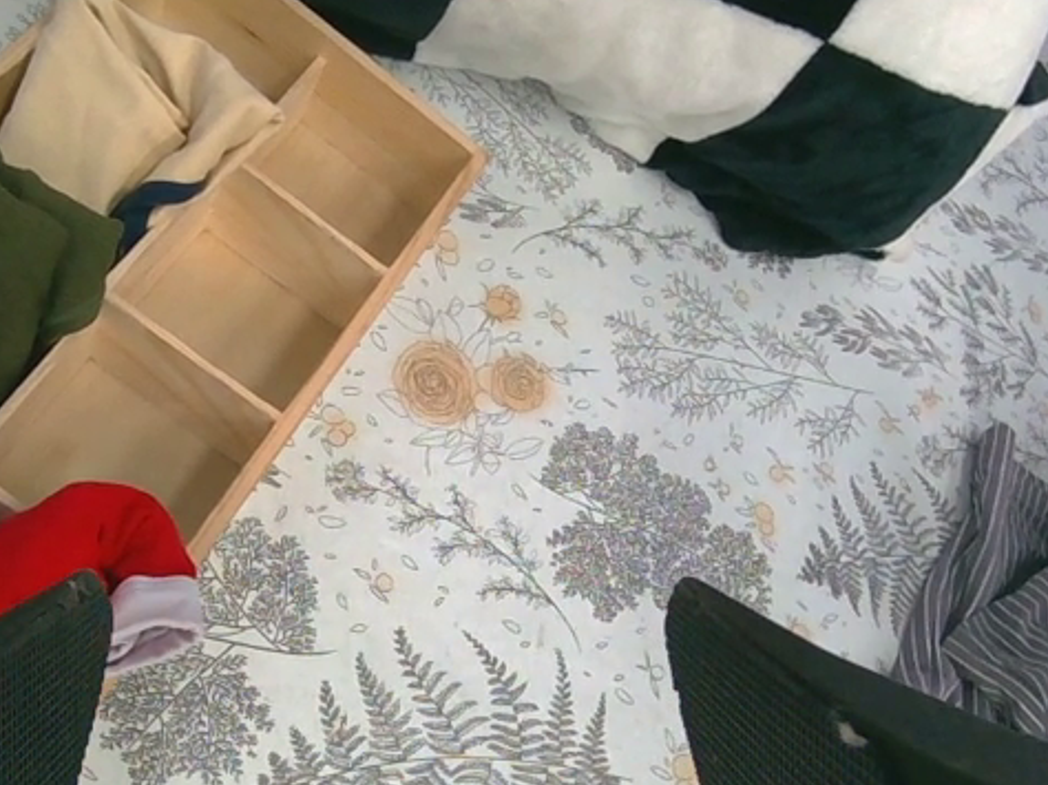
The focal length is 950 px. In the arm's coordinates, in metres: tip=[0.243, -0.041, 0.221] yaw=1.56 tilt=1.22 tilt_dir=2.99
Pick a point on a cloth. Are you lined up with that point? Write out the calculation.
Cloth: pixel (1022, 622)
Where the gripper would land if lowered vertically: (187, 700)
Error right in the image ≈ 0.403 m
Error up in the image ≈ 0.046 m
Image right, in the arm's axes = (cos(yaw), sin(yaw)) = (cos(1.56), sin(1.56)) = (0.011, 1.000)
Image up, in the arm's axes = (-sin(yaw), cos(yaw)) = (-1.000, 0.011)
Move = error right · image right + error up · image up = 0.403 · (0.011, 1.000) + 0.046 · (-1.000, 0.011) = (-0.042, 0.404) m
New position = tip + move = (0.243, -0.041) + (-0.042, 0.404) = (0.201, 0.363) m
Length of the move = √((-0.042)² + 0.404²) = 0.406 m
Lined up (within 0.02 m)? 0.406 ≥ 0.02, so no
